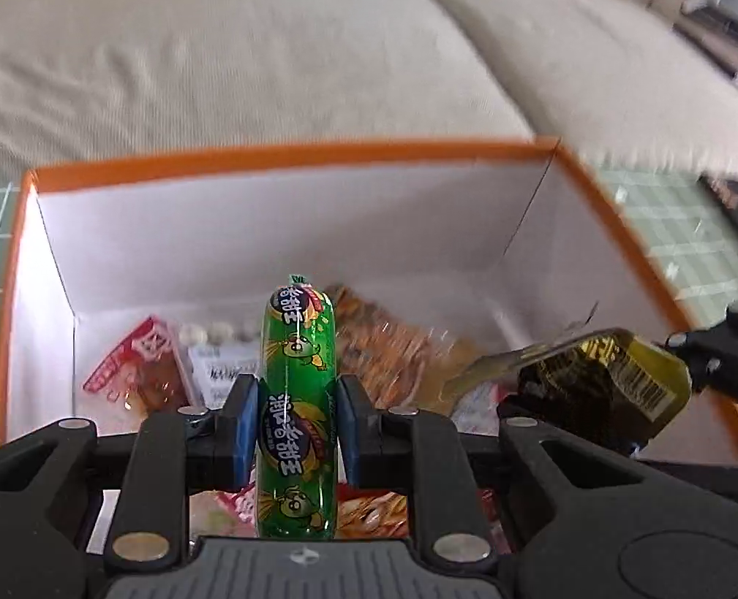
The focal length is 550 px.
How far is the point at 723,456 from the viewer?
0.210m

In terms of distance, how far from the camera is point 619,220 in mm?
273

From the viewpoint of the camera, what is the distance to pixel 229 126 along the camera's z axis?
0.438 meters

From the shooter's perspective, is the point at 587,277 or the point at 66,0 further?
the point at 66,0

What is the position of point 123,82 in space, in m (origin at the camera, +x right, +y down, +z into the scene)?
(-0.222, -0.199, 0.437)

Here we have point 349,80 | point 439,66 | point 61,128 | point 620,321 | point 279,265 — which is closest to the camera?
point 620,321

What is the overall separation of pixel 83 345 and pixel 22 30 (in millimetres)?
438

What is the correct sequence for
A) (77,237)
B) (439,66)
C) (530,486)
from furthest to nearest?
(439,66) > (77,237) > (530,486)

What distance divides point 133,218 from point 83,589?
224 mm

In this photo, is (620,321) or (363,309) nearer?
(620,321)

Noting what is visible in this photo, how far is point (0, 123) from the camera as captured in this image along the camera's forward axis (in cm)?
38.0

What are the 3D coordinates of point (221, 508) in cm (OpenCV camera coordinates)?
(-6.6, 9.9, 23.5)

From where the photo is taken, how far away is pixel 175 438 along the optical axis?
87 mm

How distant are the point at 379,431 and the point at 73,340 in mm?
239

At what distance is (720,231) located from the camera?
1.657ft

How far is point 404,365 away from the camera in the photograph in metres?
0.290

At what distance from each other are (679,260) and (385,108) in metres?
0.316

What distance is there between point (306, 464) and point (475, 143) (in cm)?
21.0

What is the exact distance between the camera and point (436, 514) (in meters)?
0.072

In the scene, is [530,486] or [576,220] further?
[576,220]

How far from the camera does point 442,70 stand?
1.862ft

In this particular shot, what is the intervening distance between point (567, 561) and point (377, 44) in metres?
0.594

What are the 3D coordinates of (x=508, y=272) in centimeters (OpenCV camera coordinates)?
(9.9, -1.8, 37.6)
